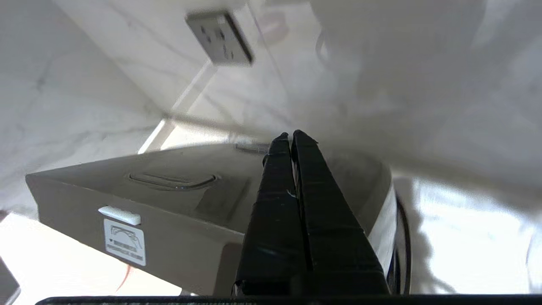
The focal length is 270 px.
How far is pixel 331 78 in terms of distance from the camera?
1.204 ft

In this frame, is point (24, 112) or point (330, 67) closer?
point (330, 67)

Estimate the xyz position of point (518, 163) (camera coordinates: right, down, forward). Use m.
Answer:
(0.310, 0.011, 0.341)

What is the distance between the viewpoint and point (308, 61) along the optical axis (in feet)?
1.184

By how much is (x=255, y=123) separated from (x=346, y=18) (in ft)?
1.114

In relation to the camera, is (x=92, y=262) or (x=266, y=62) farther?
(x=92, y=262)

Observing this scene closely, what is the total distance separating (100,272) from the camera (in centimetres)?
61.5

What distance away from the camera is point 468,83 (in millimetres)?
279

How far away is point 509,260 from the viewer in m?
0.360

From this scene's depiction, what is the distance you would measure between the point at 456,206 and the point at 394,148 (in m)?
0.124

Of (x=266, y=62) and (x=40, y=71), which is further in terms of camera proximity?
(x=40, y=71)

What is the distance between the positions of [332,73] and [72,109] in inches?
24.27

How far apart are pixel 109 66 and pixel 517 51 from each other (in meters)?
0.778

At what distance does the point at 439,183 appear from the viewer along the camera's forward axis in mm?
432

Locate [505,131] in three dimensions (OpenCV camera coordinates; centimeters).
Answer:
(26.6, -2.6, 30.9)

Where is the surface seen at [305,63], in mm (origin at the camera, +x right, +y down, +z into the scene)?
(44, -122, 367)

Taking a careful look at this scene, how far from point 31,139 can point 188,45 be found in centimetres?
42.6

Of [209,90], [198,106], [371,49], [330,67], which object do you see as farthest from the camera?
[198,106]

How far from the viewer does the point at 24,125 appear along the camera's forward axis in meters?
0.573

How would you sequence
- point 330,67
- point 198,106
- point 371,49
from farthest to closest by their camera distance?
point 198,106
point 330,67
point 371,49

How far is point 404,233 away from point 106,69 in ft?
2.469

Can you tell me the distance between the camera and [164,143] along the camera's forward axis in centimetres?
78.1

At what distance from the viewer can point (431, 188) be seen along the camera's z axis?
17.08 inches
